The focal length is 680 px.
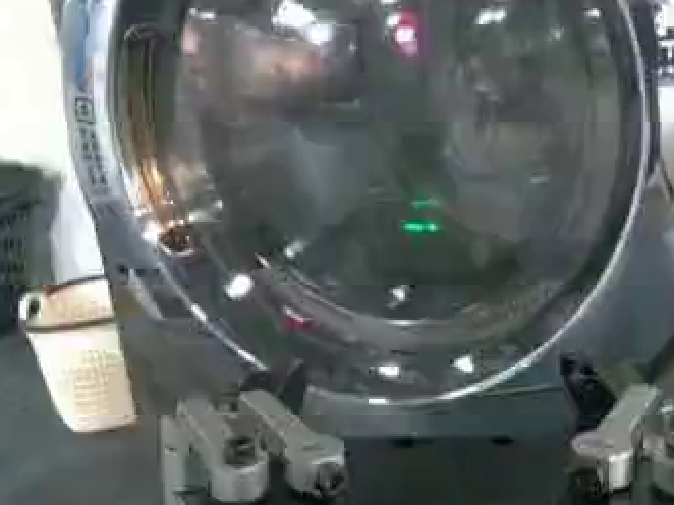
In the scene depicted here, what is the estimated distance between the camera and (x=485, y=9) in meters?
0.504

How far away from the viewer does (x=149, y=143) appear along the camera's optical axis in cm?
61.1

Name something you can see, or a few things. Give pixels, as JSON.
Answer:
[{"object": "dryer door", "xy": [402, 94]}]

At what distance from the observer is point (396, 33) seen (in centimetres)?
53.0

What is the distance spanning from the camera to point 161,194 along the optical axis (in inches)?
24.42

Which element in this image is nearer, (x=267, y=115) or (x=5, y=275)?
(x=267, y=115)

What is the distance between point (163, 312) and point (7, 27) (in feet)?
4.834

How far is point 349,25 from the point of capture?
1.775ft

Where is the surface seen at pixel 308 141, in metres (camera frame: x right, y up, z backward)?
(-0.024, 0.098, -0.596)

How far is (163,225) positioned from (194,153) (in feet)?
0.227

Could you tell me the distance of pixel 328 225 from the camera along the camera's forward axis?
0.614 meters

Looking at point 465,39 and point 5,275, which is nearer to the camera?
point 465,39

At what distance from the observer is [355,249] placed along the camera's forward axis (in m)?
0.610

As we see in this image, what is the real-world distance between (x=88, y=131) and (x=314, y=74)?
20.3cm

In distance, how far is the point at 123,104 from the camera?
0.590 metres

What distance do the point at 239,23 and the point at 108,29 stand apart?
0.338 ft

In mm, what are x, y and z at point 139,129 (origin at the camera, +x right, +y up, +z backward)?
(-170, 108, -603)
